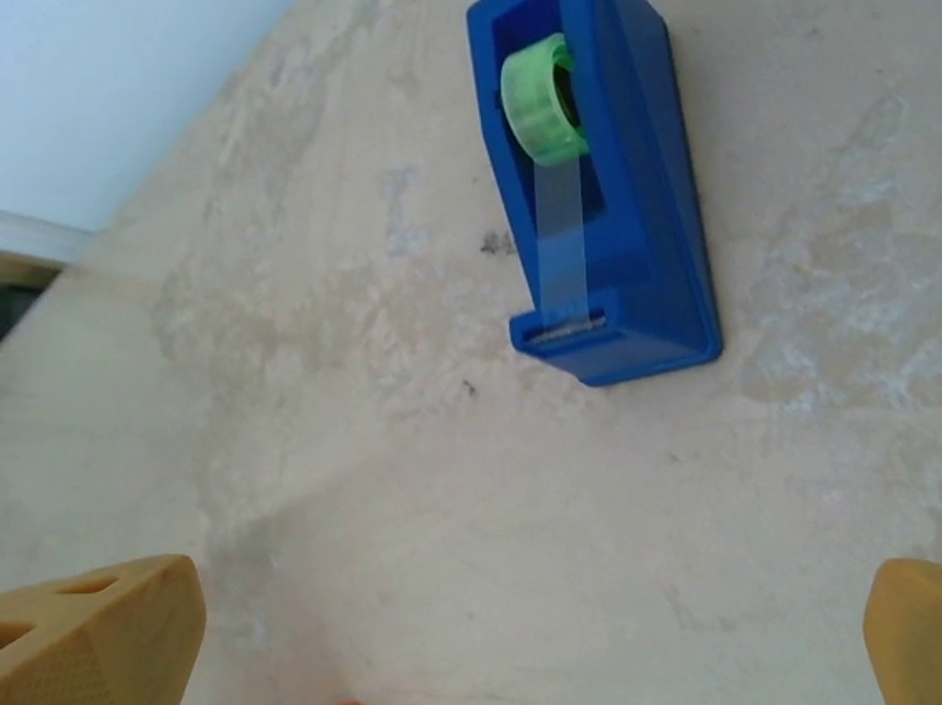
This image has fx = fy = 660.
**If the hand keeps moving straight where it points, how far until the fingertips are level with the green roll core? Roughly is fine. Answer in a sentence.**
The approach depth from the fingertips to the green roll core is about 164 mm.

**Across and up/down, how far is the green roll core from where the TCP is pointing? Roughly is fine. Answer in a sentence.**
Relative to where the gripper currently aims, the green roll core lies 2 mm right and 45 mm up.

